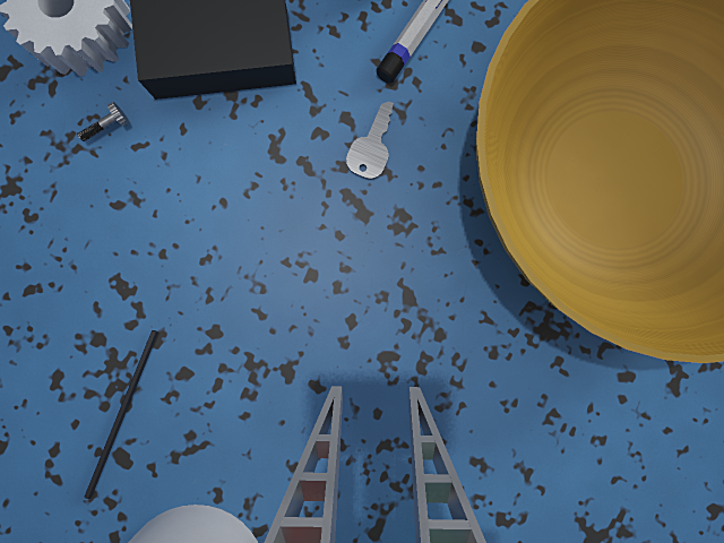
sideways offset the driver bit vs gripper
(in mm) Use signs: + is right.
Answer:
-120
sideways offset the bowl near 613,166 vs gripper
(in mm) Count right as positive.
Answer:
+123
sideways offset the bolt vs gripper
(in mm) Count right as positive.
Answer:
-133
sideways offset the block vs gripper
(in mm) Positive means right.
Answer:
-79
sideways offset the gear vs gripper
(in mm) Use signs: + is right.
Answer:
-144
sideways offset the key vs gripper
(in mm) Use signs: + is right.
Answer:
-2
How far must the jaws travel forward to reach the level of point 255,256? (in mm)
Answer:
108
